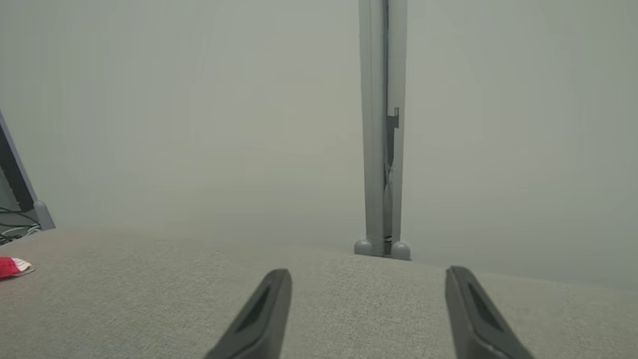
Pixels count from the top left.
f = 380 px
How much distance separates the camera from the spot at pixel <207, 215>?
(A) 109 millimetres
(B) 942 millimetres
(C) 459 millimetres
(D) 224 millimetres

(B)

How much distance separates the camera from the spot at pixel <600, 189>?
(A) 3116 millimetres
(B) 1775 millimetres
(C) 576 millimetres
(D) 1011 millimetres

(C)

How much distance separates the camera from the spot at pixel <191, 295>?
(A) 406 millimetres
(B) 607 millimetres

(A)

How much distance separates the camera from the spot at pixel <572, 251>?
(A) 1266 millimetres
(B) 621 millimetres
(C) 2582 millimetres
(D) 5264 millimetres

(B)

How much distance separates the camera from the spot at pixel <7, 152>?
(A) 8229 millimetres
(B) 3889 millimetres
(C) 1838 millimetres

(C)

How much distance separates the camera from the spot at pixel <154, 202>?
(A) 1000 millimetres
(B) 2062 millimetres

(A)

